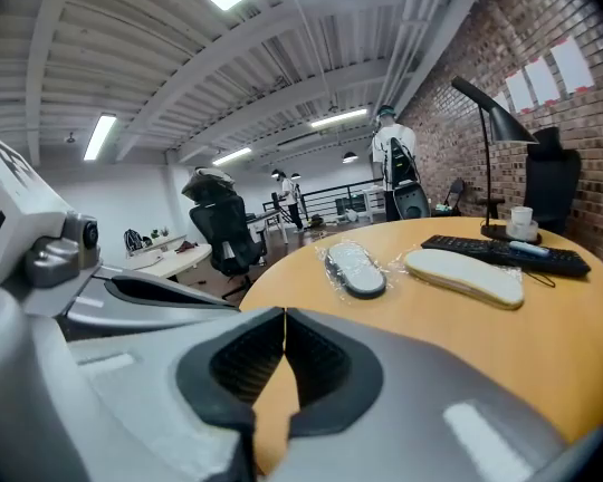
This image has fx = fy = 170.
**Question:** Estimate the distance between the camera and point [158, 225]. Use centimeters. Roughly is fine. Number only.
**Answer:** 315

**Question:** How far from the camera would you say the grey slipper at [356, 271] is? Use centimeters. Roughly is fine. Number only.
**Answer:** 40

**Question:** Can you see whether point [136, 154] or point [288, 279] is farther from the camera?
**Answer:** point [136, 154]

**Question:** Order point [213, 184] and point [136, 221] by distance to the camera: which is closest?
**Answer:** point [213, 184]

